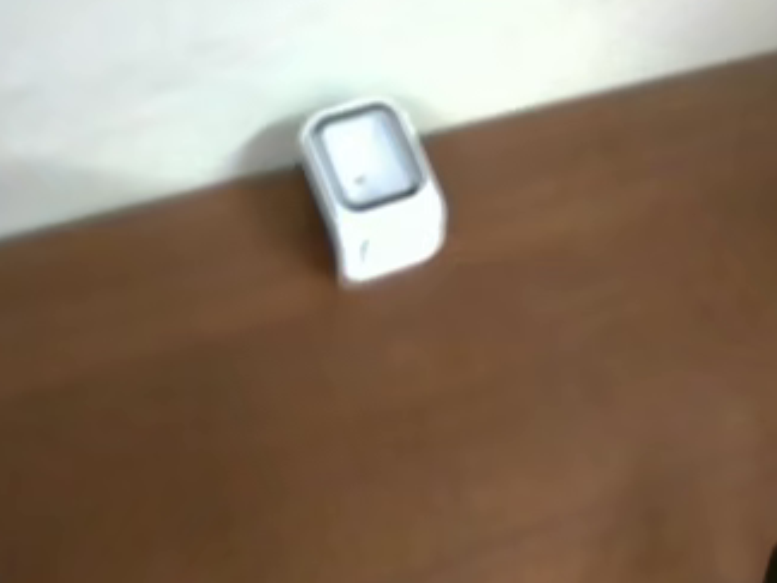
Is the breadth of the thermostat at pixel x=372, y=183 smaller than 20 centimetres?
yep
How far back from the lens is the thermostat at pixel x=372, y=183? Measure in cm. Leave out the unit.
61.7
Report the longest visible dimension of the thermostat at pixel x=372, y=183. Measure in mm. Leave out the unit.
139
